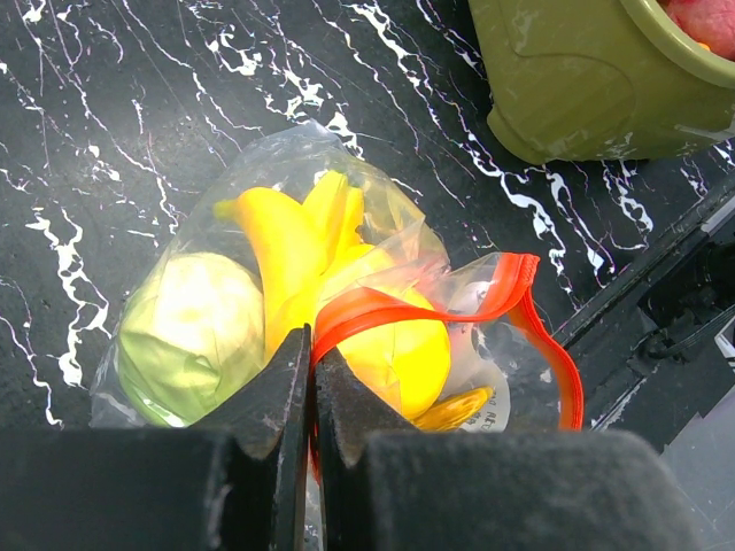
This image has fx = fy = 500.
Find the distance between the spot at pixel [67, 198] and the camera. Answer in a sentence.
I'd estimate 306 mm.

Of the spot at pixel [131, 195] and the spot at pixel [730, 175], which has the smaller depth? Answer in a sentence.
The closer one is the spot at pixel [131, 195].

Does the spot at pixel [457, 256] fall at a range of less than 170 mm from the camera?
no

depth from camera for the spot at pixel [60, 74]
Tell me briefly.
About 323 mm from the camera.

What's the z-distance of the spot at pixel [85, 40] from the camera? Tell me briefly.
335 mm from the camera.

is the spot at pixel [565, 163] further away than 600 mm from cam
no

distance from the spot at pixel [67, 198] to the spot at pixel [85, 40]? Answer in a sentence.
That's roughly 121 mm.

